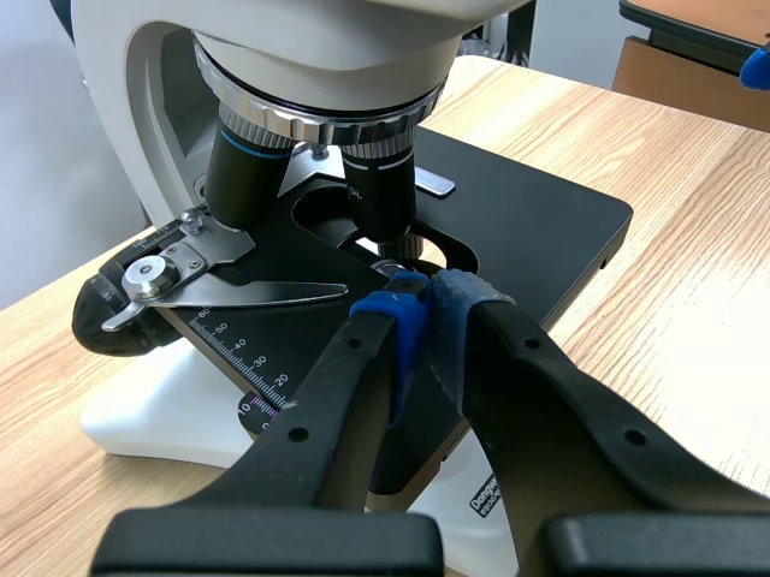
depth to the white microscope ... 6 inches
